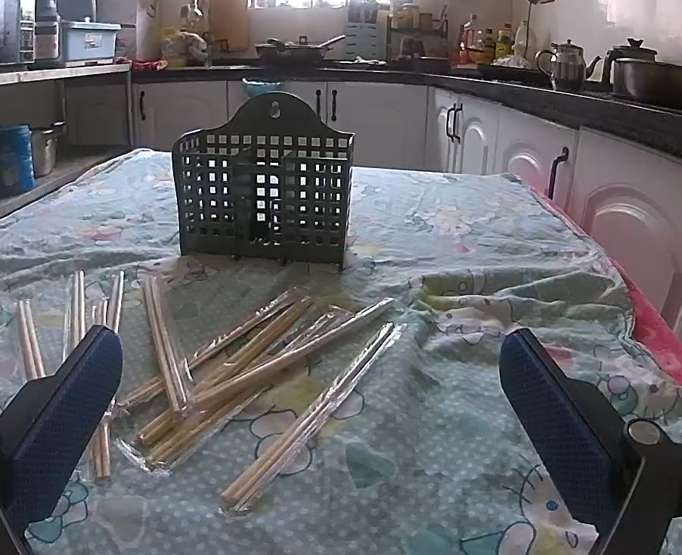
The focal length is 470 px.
(1) Guess how far the spot at column 26, row 295 is from the lens. Give it in cm. Digits only.
Solution: 35.3
(2) Say how far the spot at column 320, row 2 is from the spot at column 26, row 295. Give it in cm. Digits only.
Solution: 225.8
(3) Which is nearer to us in this shot, the spot at column 320, row 2 or the spot at column 270, row 296?
Solution: spot at column 270, row 296
